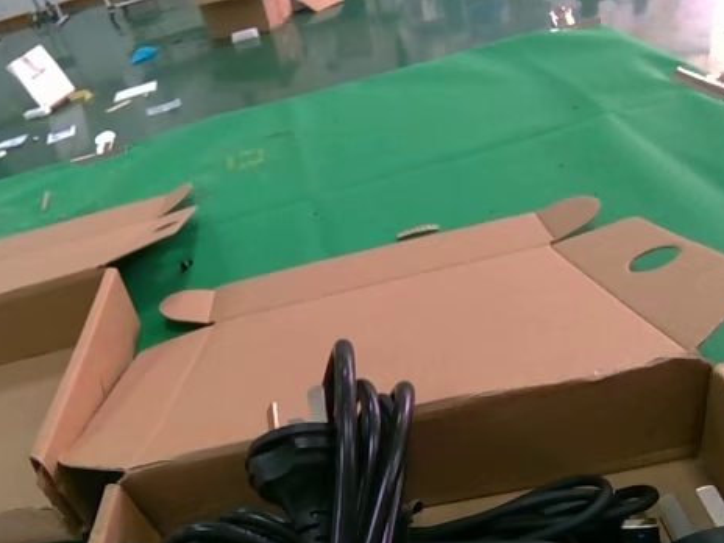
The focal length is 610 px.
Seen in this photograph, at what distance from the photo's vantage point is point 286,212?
0.528m

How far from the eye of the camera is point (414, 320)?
0.343 metres

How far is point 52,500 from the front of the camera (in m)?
0.269

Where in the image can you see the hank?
(351, 437)

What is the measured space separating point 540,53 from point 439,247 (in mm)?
385

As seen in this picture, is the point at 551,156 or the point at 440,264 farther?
the point at 551,156

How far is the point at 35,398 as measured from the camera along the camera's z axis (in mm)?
386

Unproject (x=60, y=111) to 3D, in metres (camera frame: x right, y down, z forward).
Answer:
(-1.836, -0.974, 3.642)

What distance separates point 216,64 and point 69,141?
1100 millimetres

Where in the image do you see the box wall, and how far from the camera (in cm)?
(525, 420), 25.4 cm

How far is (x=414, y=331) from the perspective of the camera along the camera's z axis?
1.079 feet

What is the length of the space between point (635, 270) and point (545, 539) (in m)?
0.164

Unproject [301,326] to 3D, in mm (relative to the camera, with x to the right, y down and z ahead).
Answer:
(-37, 34, 374)

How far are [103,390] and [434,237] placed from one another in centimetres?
24.4

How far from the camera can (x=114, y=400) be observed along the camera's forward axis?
32.8cm

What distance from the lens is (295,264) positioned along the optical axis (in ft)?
1.505

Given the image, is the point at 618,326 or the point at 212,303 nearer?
the point at 618,326

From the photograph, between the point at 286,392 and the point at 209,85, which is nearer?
the point at 286,392

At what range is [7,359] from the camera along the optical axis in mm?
426
